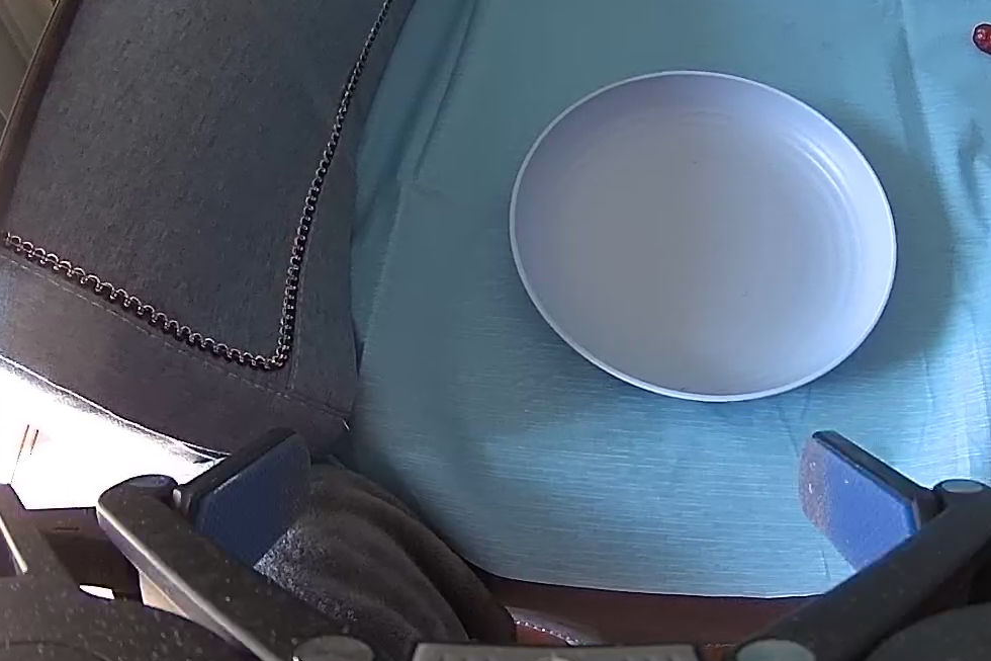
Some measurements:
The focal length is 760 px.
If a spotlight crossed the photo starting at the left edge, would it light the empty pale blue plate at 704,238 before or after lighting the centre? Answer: after
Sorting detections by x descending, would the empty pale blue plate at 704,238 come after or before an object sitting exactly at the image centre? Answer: before
